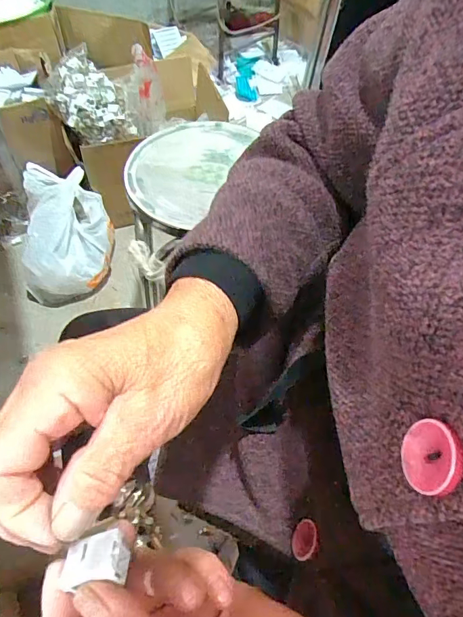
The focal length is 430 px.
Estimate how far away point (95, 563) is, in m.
0.177
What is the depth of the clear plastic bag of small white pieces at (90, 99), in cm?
111.0
